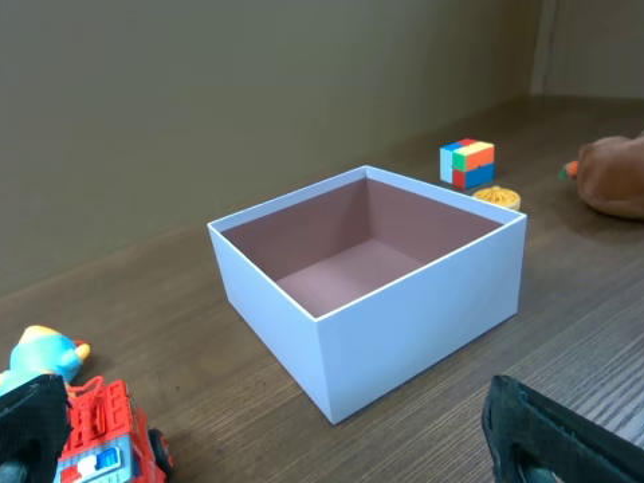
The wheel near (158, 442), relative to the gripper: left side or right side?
Left

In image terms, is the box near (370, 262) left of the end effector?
No

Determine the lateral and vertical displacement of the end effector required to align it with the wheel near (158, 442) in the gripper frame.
7.5 centimetres to the left, then 16.3 centimetres down

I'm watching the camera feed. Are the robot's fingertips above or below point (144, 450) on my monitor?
Above

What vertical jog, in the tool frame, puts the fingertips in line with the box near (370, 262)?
15.1 centimetres down

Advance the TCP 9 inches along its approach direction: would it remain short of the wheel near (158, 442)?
No

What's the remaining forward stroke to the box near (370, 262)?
33.9 centimetres

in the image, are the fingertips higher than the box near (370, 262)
No

